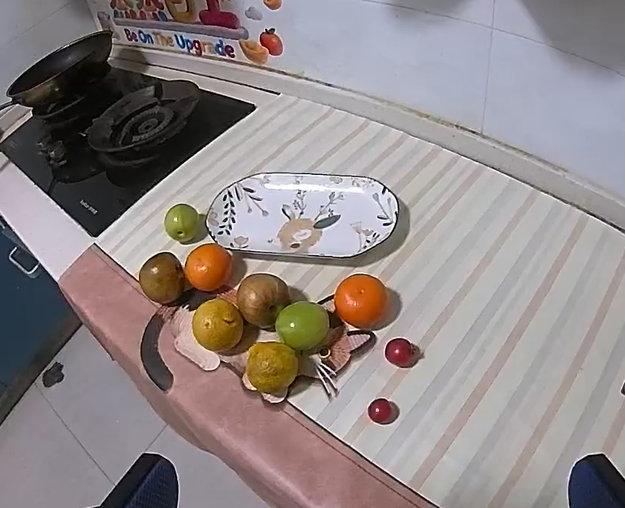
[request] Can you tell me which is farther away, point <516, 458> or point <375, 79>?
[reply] Point <375, 79> is the more distant one.
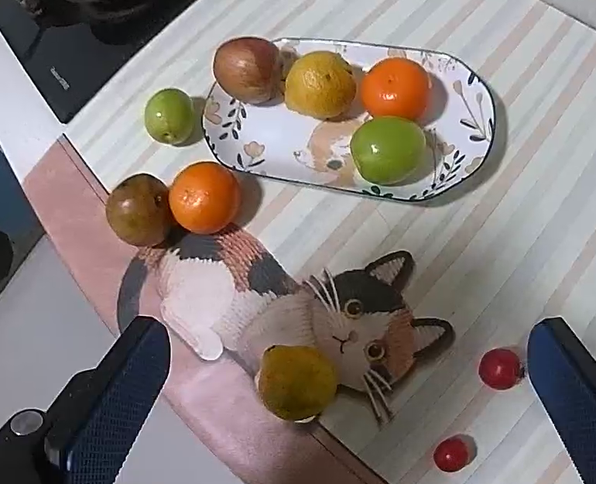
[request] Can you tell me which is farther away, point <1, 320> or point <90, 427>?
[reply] Point <1, 320> is the more distant one.
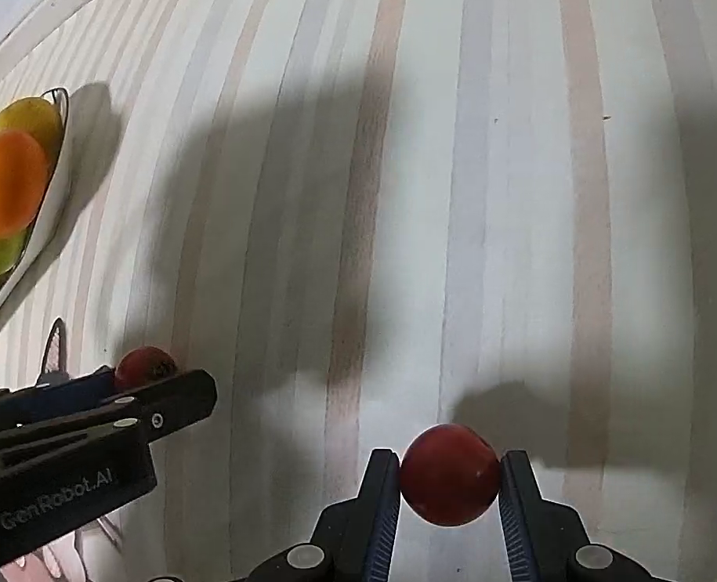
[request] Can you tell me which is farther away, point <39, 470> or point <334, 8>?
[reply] Point <334, 8> is the more distant one.
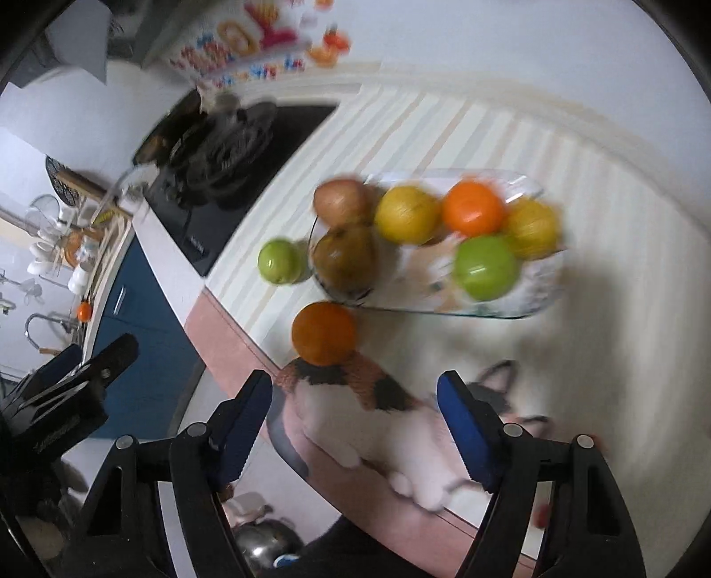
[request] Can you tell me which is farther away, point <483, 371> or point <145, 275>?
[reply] Point <145, 275> is the more distant one.
